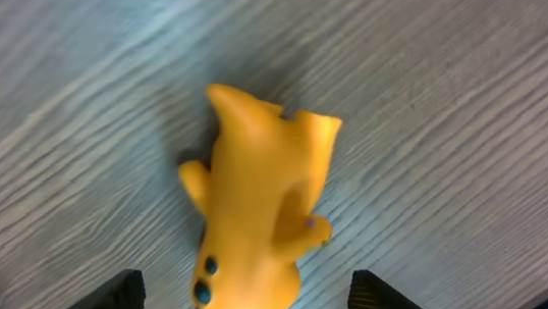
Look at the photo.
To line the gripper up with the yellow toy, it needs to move 0.9 cm right.
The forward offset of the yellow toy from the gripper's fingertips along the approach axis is 6.4 cm.
